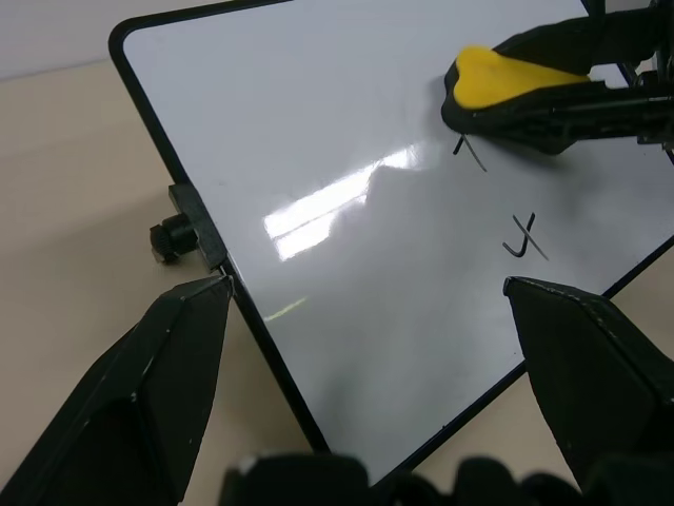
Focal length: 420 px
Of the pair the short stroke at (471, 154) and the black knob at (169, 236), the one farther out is the short stroke.
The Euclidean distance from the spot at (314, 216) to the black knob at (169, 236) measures 5.4 centimetres.
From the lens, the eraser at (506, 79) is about 18.5 centimetres away.
